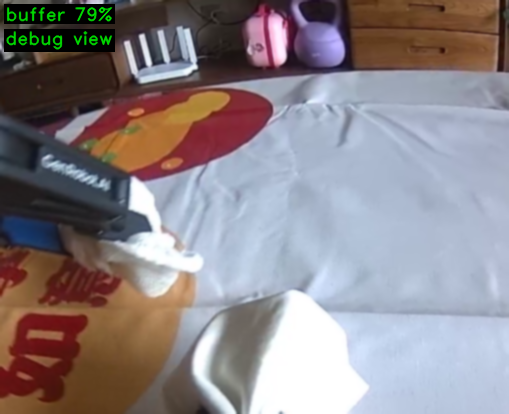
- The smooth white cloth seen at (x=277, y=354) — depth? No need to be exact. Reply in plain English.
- The distance from the camera to the smooth white cloth seen at (x=277, y=354) is 5 inches.
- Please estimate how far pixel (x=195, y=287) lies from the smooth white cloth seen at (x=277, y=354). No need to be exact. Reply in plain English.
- The Euclidean distance from pixel (x=195, y=287) to the smooth white cloth seen at (x=277, y=354) measures 6 inches.
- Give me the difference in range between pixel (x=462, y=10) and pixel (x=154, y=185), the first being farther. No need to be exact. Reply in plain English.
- Depth-wise, pixel (x=462, y=10) exceeds pixel (x=154, y=185) by 39 inches.
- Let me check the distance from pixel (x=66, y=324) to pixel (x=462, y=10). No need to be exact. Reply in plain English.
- A string stretched from pixel (x=66, y=324) to pixel (x=462, y=10) would measure 61 inches.
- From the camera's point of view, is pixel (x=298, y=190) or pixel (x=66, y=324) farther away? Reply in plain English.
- Of the two, pixel (x=66, y=324) and pixel (x=298, y=190), the farther is pixel (x=298, y=190).
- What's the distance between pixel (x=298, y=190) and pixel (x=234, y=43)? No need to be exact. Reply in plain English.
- A straight line from pixel (x=298, y=190) to pixel (x=234, y=43) would be 66 inches long.
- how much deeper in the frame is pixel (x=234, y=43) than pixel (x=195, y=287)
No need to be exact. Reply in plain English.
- From the viewpoint, pixel (x=234, y=43) is farther than pixel (x=195, y=287) by approximately 63 inches.
